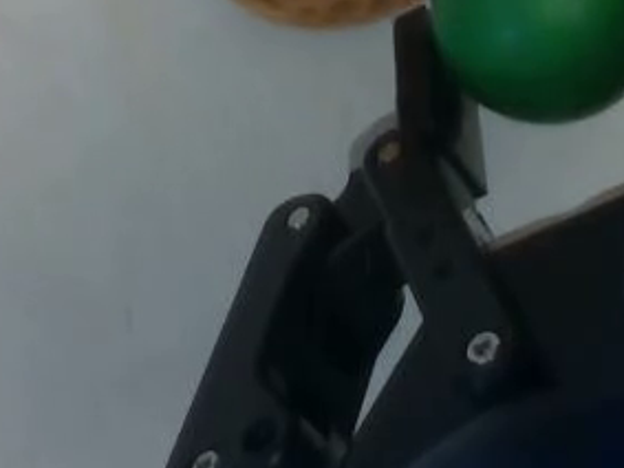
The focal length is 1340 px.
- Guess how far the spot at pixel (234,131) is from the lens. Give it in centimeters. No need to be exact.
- About 45 cm
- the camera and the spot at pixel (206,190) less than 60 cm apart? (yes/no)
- Yes
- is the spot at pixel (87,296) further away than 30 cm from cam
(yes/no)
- Yes
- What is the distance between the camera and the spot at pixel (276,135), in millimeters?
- About 453 mm
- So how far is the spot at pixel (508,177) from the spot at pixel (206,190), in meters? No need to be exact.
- About 0.11 m
